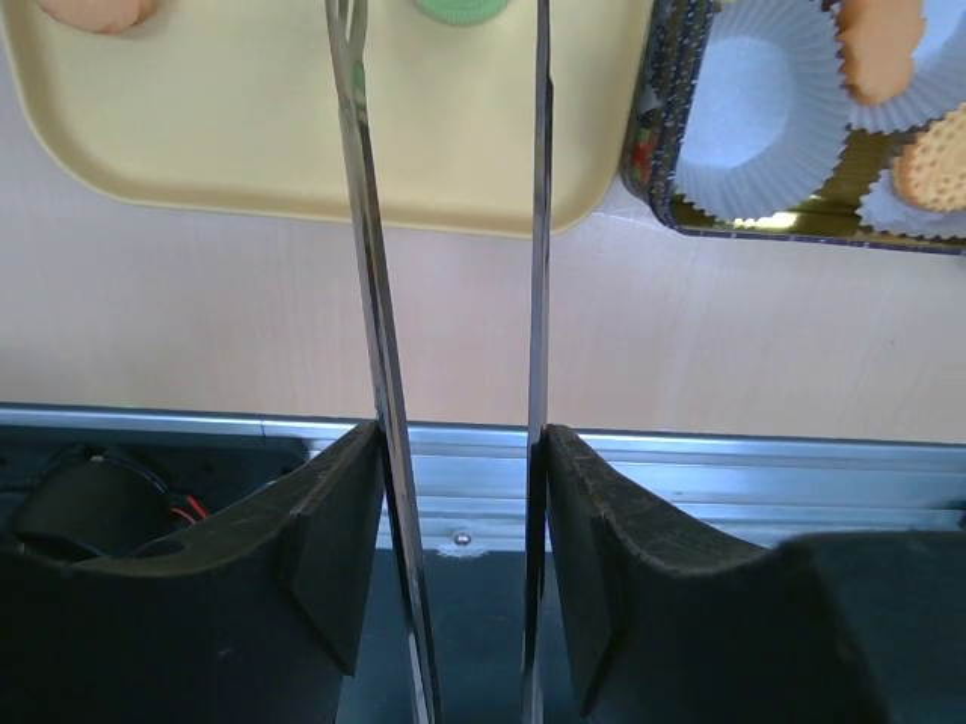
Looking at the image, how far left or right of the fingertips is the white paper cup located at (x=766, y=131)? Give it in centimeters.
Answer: Something like 11.7 centimeters to the right.
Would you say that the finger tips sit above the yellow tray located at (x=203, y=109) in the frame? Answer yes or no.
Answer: No.
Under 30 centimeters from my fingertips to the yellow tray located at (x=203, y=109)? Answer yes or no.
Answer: Yes
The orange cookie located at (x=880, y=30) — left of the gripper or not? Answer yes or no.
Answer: No
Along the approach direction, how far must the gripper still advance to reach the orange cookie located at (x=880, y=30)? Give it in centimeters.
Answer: 14.0 centimeters more.
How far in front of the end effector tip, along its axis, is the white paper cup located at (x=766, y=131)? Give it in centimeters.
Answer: About 13.8 centimeters.
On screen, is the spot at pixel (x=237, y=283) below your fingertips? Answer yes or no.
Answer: No.
